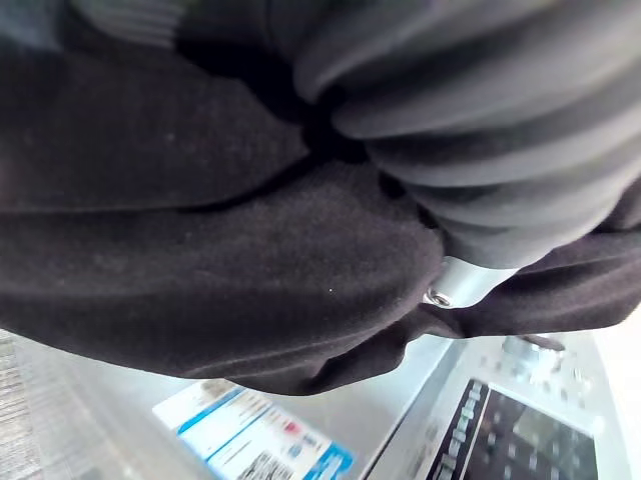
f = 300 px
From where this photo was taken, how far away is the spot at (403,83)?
5.2 cm
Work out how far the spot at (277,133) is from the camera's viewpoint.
6.8 cm
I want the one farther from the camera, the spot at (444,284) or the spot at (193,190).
The spot at (444,284)
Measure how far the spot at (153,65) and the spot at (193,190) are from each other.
2.5 cm
